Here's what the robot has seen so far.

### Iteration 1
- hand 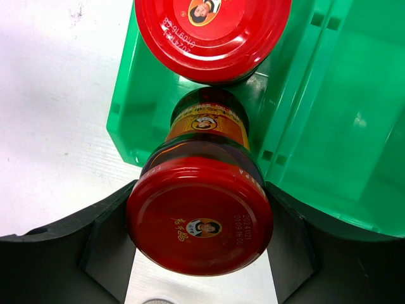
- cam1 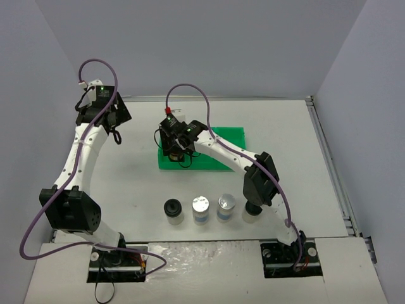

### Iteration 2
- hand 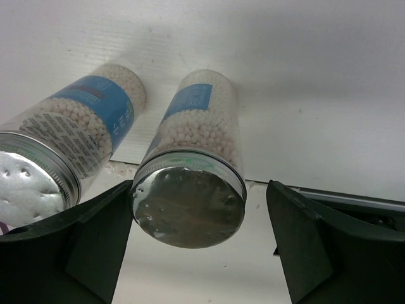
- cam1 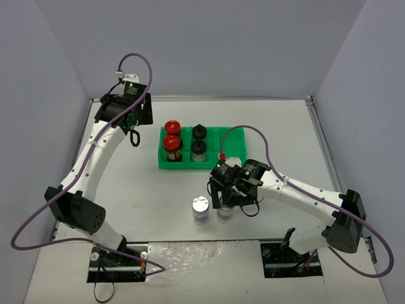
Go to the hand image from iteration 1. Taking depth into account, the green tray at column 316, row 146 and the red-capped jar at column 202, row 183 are 17.8 cm apart.
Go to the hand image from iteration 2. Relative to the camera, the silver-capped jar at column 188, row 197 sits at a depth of 11.5 cm.
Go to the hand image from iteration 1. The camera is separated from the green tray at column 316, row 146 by 23.7 cm.
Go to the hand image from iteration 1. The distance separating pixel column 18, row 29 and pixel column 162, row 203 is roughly 26.9 cm.
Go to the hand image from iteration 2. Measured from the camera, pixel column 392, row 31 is 19.9 cm away.
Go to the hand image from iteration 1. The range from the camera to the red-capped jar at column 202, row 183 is 9.8 cm.
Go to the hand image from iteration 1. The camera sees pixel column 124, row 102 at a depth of 17.5 cm.
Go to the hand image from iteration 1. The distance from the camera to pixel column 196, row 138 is 12.0 cm.
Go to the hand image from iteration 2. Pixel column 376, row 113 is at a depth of 23.6 cm.
